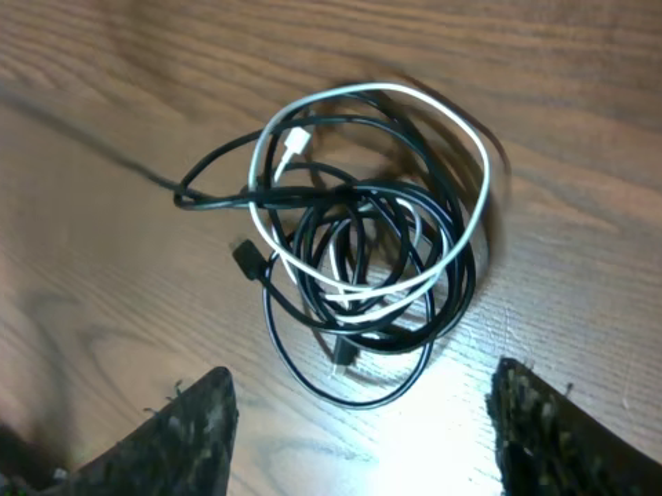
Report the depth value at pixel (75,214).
0.409 m.
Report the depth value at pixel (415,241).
0.252 m.
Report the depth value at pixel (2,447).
0.504 m.
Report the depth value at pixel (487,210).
0.235 m.
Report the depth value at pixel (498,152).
0.230 m.
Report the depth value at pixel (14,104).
0.437 m.
